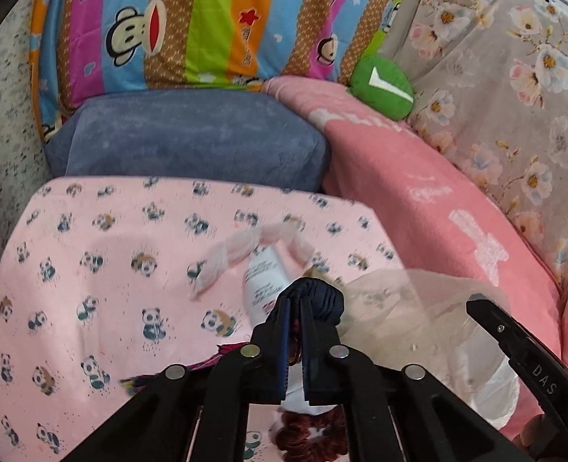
> How far off is the maroon scrunchie seen at x=310, y=443 from whoever took this picture (millimetres)? Just the number.
164
> If you measured straight from the point at x=434, y=139 to the maroon scrunchie seen at x=310, y=443 with a ruler, what would you get (millimetres)? Just the number.
1282
> What's the depth to the point at x=434, y=139 (millimetres)? Just the number.
991
> Does the point at x=178, y=158 or the point at x=107, y=257 sit farther from the camera?
point at x=178, y=158
> Say the depth of the point at x=438, y=131. I need it in millimetres. Just the number.
949
> From the camera, how far is the point at x=241, y=246 (millimetres)? Just the number.
290
> Which of these two is further from the camera: the white packet seen at x=263, y=280, the point at x=158, y=402?
white packet seen at x=263, y=280
